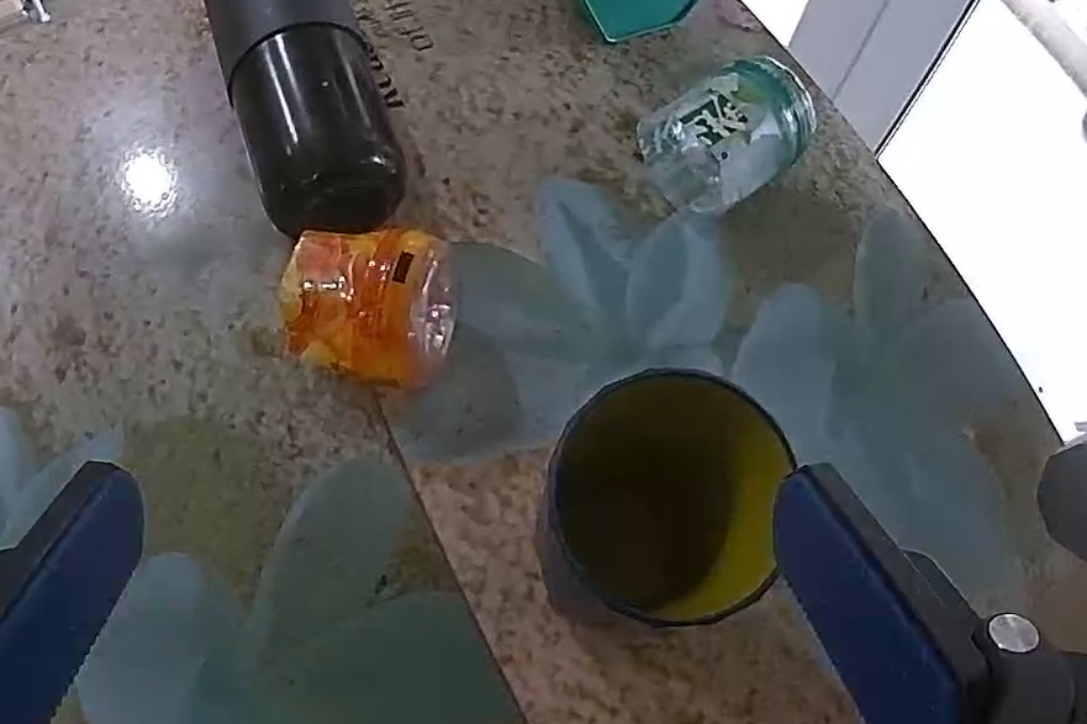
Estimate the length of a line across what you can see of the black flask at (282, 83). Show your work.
Actual span ~ 7.2 cm
Endpoints: (230, 99), (373, 56)
Span in pixels = sqrt((373 - 230)**2 + (99 - 56)**2) = 149 px
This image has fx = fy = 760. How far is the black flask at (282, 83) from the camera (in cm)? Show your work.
Depth = focal length * actual span / span in pixels = 760 * 7.2 / 149 = 36.7 cm
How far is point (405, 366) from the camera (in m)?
0.291
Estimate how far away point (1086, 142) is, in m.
1.525
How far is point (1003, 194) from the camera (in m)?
1.425
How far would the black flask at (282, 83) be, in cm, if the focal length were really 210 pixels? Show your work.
Depth = focal length * actual span / span in pixels = 210 * 7.2 / 149 = 10.1 cm
